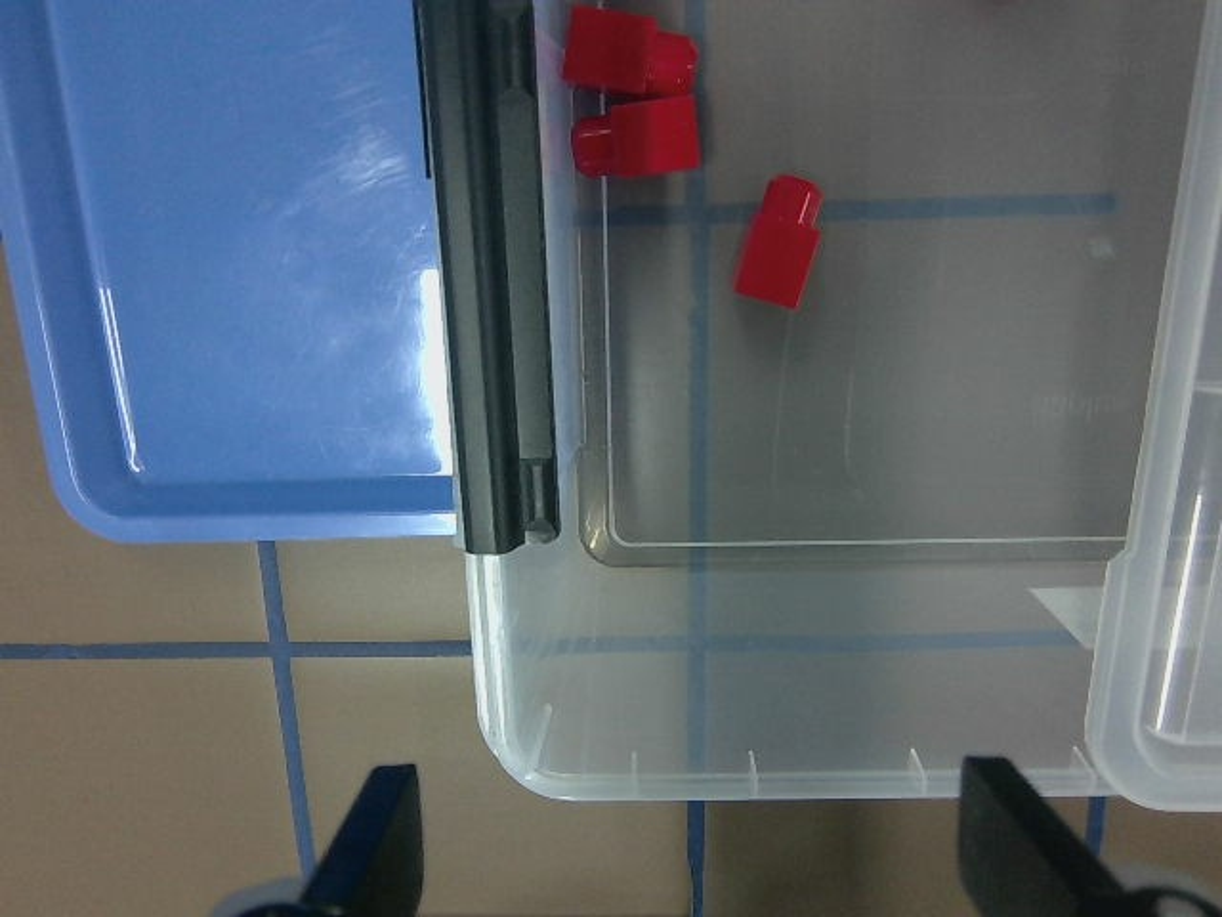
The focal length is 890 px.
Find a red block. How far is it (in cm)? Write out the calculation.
Pixel: (783, 243)
Endpoints: (765, 300), (801, 181)
Apparent span = √((801 - 765)² + (300 - 181)²) = 124 px
True span ≈ 5.5 cm
Distance = focal length × true span / apparent span = 890 × 5.5 / 124 = 39.5 cm
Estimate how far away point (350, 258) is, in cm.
44.4
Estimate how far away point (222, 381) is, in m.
0.462
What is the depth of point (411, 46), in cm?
41.7
